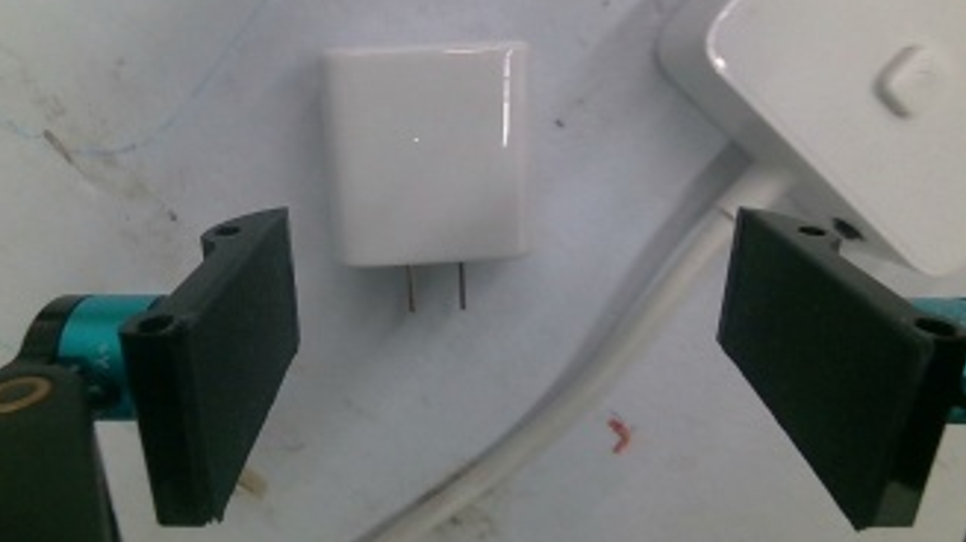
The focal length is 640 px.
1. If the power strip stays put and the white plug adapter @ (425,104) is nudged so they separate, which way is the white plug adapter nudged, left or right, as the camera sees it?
left
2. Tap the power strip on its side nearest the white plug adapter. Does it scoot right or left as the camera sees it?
right
